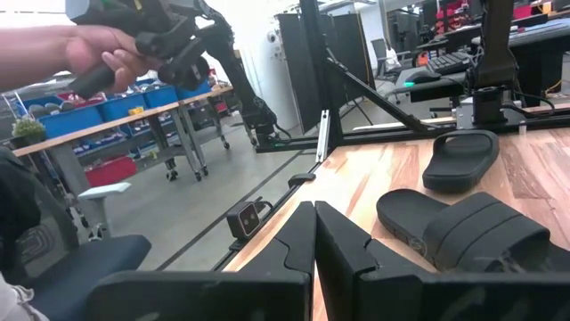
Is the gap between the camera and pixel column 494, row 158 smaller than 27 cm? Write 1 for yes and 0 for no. 0
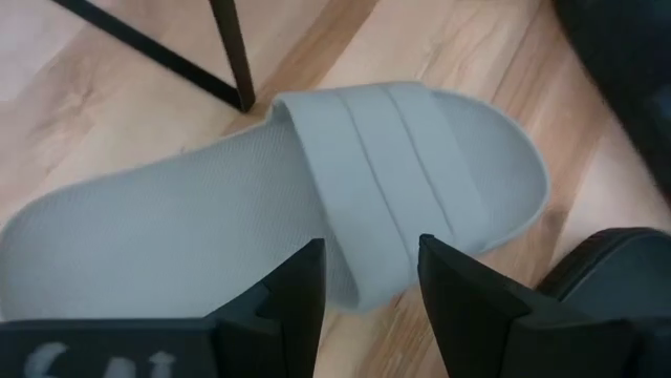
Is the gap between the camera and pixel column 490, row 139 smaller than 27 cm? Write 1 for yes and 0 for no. 1
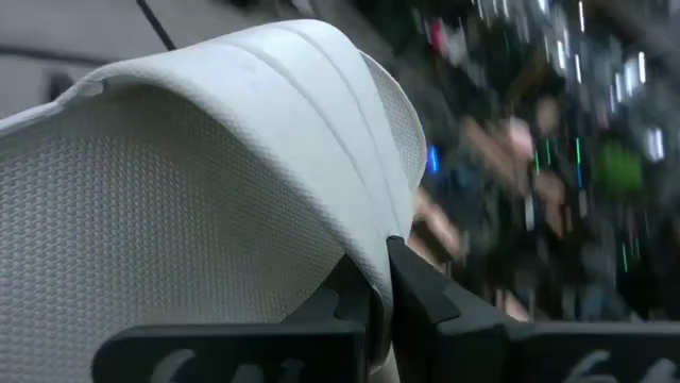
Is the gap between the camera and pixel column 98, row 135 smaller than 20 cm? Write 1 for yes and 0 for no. 1
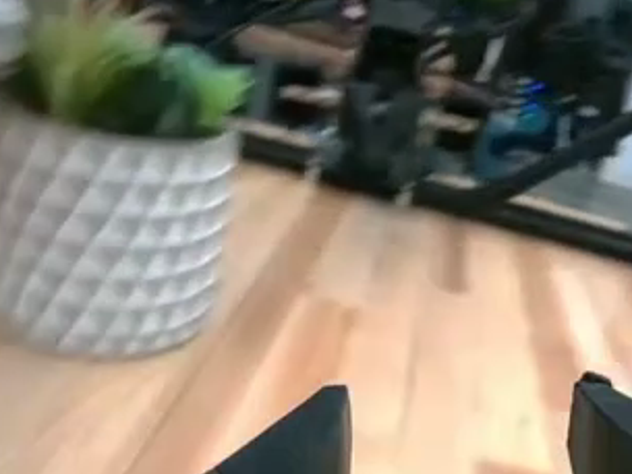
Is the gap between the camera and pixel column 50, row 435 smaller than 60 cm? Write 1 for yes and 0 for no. 1
